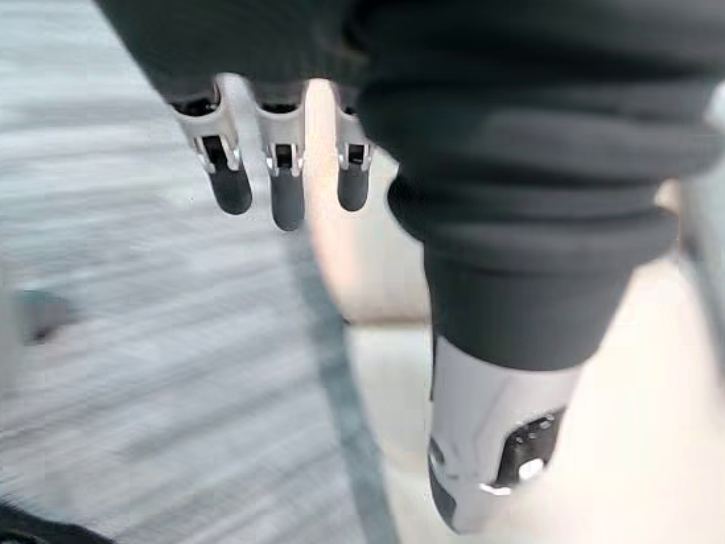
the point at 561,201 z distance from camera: 0.06 m
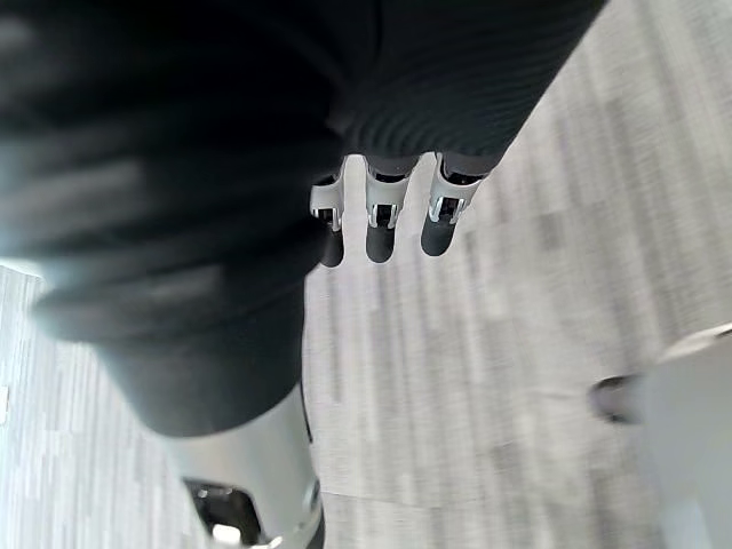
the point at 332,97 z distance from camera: 0.06 m
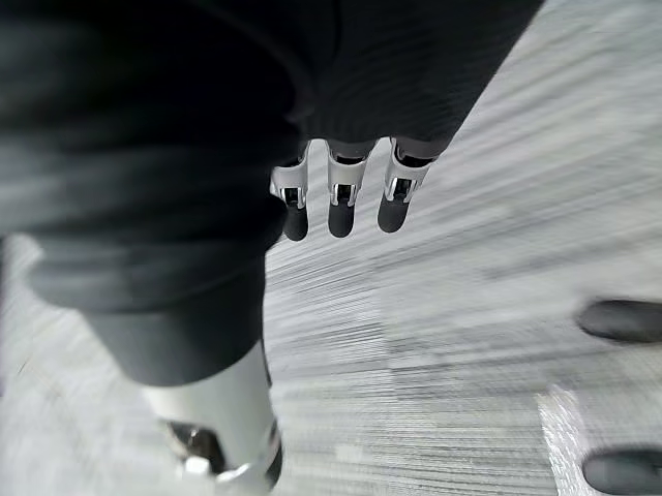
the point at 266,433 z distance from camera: 0.07 m
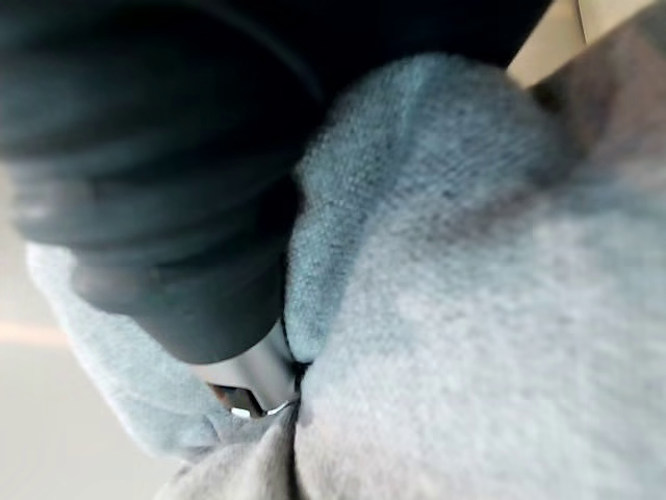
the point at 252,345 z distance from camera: 0.07 m
